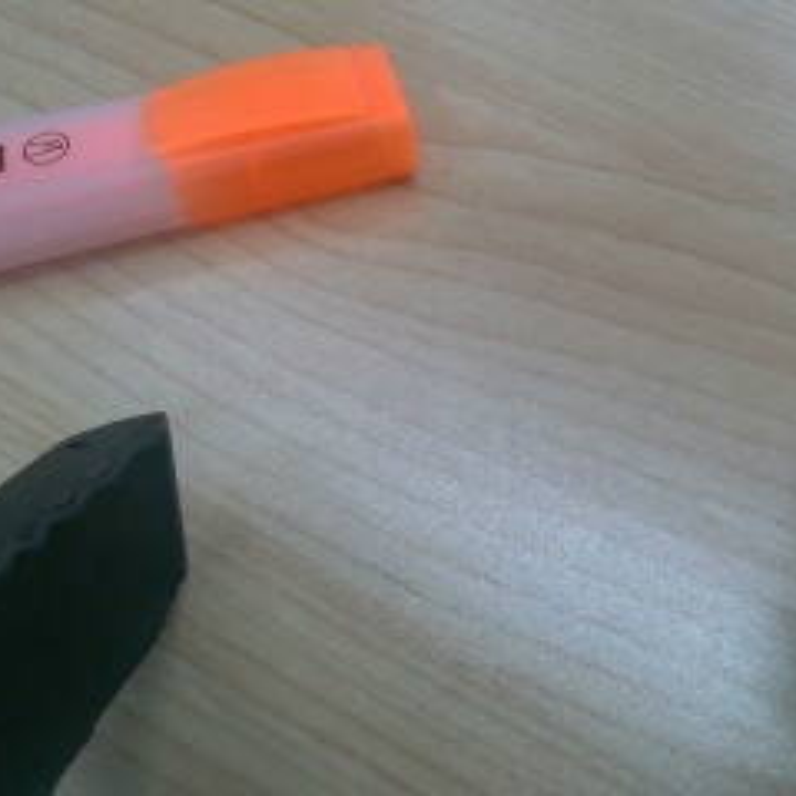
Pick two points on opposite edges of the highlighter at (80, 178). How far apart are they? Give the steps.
Real size ≈ 2.2 cm
Edges: (66, 114), (96, 246)
Apparent size = √((96 − 66)² + (246 − 114)²) = 135 px
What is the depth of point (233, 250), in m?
0.121
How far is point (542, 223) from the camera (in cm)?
12.3
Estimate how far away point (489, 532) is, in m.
0.099
